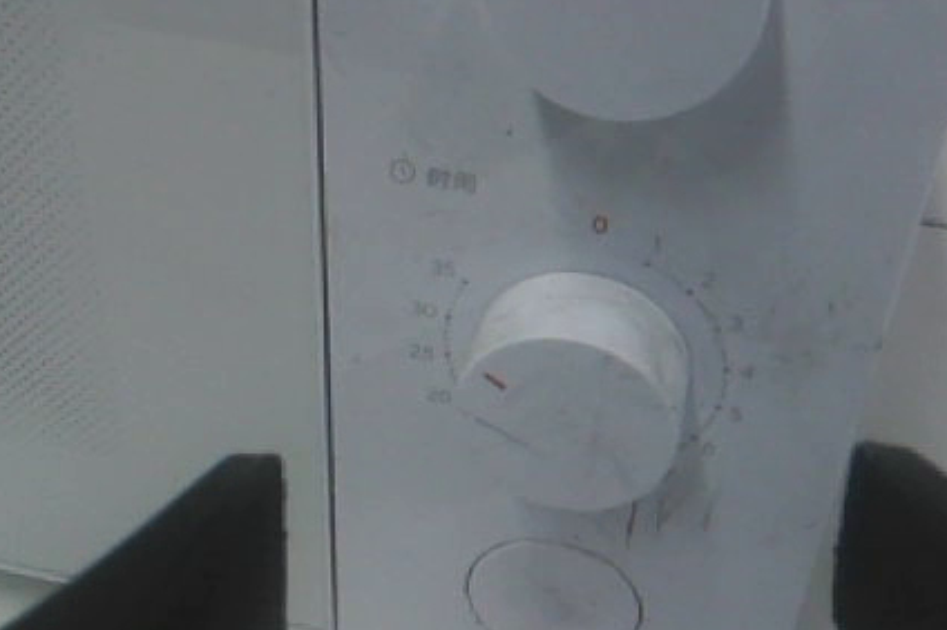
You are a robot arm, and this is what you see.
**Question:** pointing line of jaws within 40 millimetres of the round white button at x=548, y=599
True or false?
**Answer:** false

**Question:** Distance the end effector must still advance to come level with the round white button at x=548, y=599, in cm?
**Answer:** approx. 8.2 centimetres

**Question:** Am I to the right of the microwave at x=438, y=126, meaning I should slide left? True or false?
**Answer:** true

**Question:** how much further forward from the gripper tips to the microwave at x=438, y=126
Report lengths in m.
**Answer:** approx. 0.064 metres

